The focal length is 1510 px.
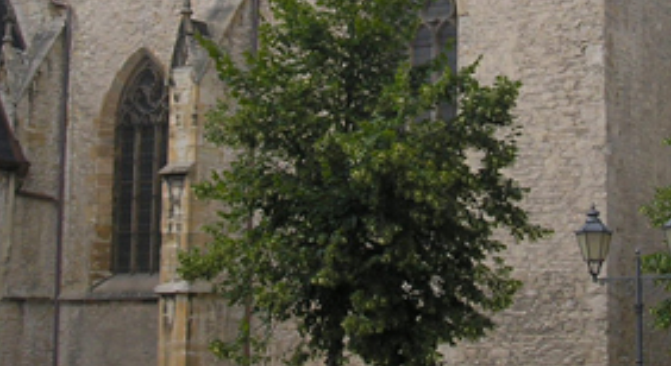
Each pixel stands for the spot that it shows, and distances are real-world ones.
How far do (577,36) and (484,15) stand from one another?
152cm

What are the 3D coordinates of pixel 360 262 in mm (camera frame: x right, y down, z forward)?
(226, 718, 13577)

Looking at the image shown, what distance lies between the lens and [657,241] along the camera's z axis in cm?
2142

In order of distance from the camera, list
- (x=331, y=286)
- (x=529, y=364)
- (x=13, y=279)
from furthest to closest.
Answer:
(x=13, y=279), (x=529, y=364), (x=331, y=286)

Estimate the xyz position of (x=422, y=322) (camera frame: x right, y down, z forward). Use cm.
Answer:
(79, 127, 1371)

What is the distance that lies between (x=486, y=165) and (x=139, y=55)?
43.0 feet

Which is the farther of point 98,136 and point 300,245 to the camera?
point 98,136

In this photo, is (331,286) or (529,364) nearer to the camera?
(331,286)

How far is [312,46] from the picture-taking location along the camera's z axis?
46.2 feet

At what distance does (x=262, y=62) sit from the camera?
1398 cm

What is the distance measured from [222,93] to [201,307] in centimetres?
333

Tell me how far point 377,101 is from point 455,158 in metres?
0.93

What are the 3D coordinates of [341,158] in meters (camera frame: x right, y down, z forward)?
(0.05, -0.23, 13.72)

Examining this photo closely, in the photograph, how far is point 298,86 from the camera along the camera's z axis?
1384 cm

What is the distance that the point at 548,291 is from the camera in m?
20.6

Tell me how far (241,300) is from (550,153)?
7.66 meters

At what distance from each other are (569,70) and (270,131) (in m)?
7.88

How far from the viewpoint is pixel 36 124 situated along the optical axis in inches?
1033

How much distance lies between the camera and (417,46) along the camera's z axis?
2297cm

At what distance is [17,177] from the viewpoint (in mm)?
25767

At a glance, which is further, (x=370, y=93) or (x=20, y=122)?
(x=20, y=122)

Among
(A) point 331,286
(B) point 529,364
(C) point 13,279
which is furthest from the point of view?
(C) point 13,279

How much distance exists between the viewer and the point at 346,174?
13808 mm
